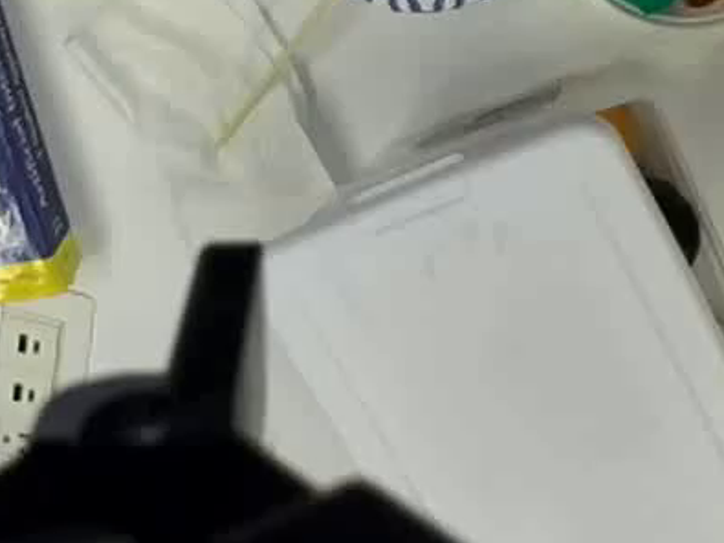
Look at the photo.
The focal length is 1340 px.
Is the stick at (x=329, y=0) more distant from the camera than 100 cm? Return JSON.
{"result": false}
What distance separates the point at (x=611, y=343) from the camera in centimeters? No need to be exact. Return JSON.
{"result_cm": 65}
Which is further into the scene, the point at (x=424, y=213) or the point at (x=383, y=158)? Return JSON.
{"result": "point at (x=383, y=158)"}
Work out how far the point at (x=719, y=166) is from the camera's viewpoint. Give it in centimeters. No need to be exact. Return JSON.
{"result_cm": 75}
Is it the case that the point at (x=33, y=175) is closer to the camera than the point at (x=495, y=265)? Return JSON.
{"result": false}
